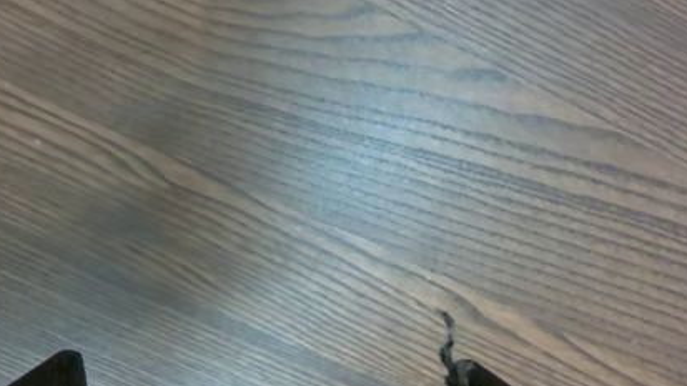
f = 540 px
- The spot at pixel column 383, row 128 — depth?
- 12.2 in
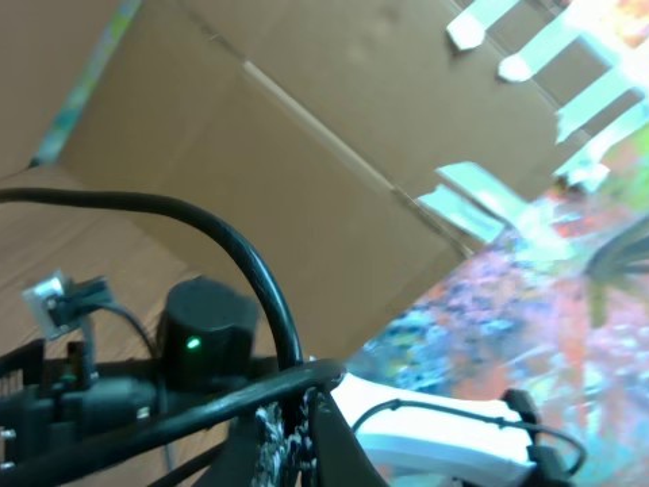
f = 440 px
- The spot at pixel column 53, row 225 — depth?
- 32.0 in
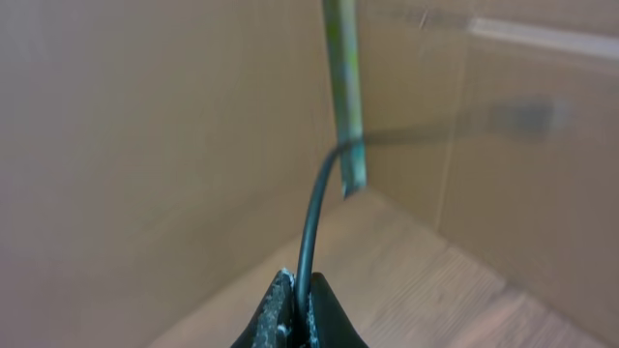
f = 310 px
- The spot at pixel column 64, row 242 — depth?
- 17.2 in
